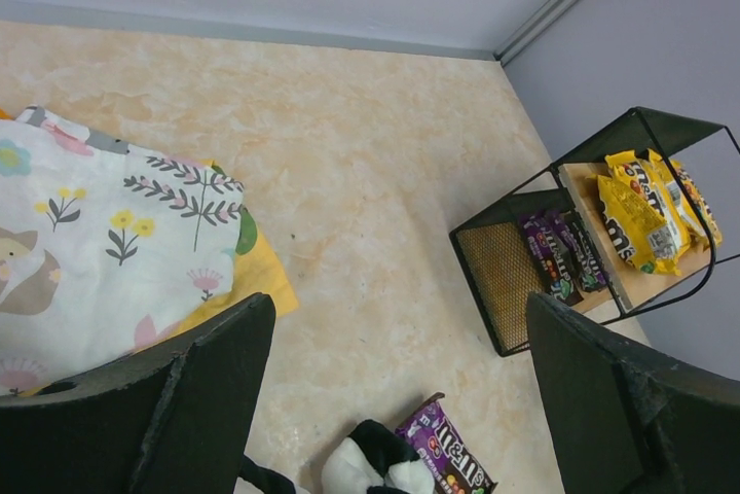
Could you work out how far sideways the hand has to go to line up with the patterned cloth located at (99, 231) in mm? No need to be exact. Don't use digits.

left: two hundred two millimetres

Distance from the jaw tips to the patterned cloth located at (99, 231) along the approach axis in mm? No need to be exact. Don't use digits.

one hundred eighteen millimetres

